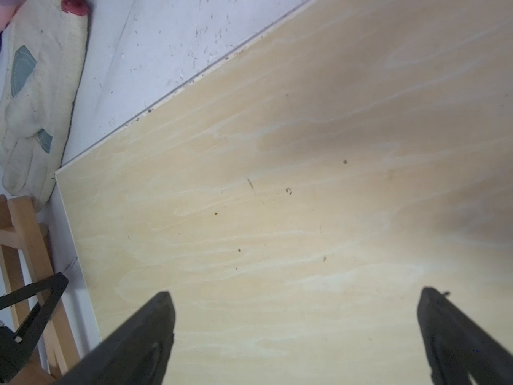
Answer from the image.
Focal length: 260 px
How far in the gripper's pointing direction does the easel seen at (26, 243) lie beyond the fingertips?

Approximately 14.8 cm

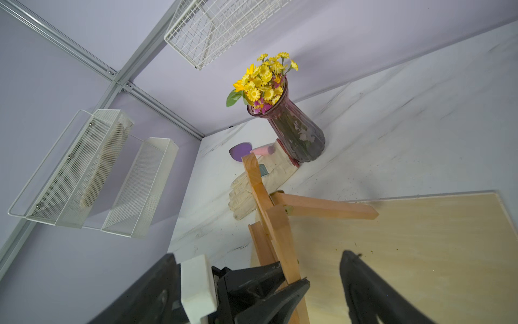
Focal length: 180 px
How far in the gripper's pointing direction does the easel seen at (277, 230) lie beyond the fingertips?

Approximately 4.4 cm

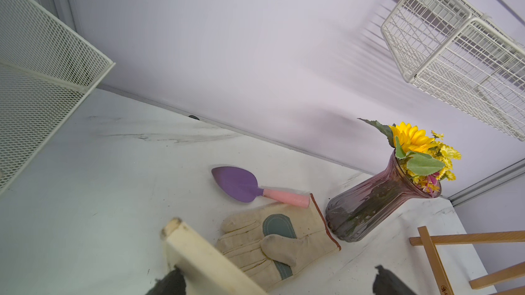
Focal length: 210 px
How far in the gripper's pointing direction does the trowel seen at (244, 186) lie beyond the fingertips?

Approximately 30.8 cm

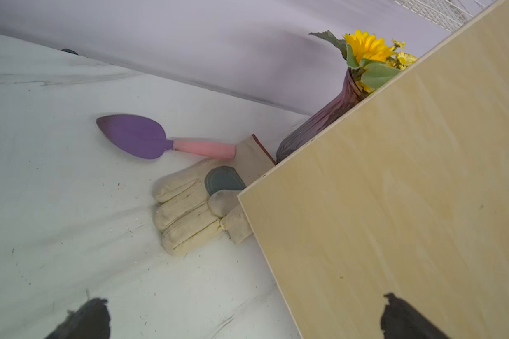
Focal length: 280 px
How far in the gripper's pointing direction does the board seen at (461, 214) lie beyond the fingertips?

Approximately 9.9 cm

